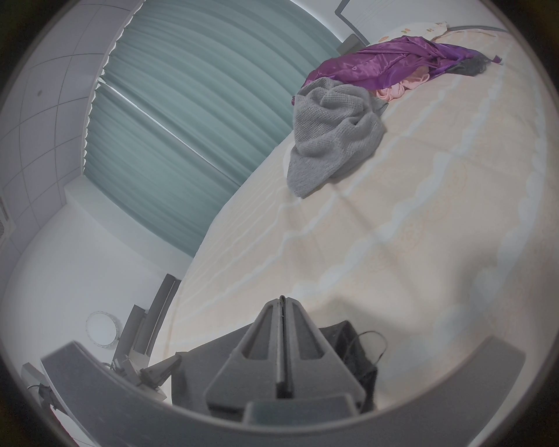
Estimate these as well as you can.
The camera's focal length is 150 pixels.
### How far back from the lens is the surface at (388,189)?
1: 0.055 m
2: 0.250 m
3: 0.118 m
3

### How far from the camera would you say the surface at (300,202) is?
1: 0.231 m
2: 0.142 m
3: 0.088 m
1

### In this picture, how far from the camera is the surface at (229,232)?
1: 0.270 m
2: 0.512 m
2

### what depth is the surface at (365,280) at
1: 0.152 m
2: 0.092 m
2

